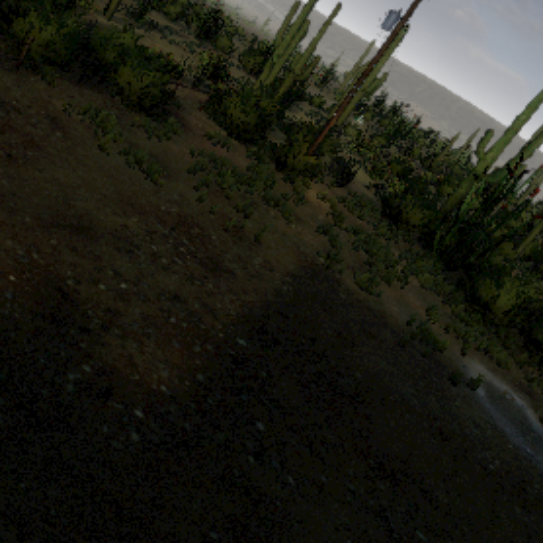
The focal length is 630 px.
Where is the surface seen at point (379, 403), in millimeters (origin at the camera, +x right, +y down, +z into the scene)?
(1750, 2169, 11635)

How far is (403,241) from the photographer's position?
1047 inches

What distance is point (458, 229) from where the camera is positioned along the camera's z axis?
27.2 m

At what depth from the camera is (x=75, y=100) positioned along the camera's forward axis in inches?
561

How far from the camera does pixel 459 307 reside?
21.2 meters

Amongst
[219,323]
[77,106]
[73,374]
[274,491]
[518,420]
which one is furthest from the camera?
[518,420]

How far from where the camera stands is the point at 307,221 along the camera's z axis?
65.5 feet

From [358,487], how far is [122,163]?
8.32 metres

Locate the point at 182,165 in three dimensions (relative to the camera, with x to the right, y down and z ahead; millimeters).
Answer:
(-2430, -2927, 16564)

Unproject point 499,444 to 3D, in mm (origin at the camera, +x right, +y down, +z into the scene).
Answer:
(4293, 3249, 13816)

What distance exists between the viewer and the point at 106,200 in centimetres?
1151

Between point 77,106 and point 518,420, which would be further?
point 518,420

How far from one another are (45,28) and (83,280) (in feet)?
28.8

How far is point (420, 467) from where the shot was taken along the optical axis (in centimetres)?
1062

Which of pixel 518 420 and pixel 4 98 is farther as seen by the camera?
pixel 518 420

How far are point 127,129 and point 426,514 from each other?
36.5 ft

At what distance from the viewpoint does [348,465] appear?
913 cm

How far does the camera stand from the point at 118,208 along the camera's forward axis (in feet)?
37.7

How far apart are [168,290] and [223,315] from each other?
44.0 inches

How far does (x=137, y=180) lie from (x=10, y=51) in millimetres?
4982

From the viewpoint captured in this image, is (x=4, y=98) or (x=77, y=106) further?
(x=77, y=106)

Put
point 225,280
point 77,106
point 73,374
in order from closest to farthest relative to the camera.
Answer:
1. point 73,374
2. point 225,280
3. point 77,106

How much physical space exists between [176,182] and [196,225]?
2.12 meters
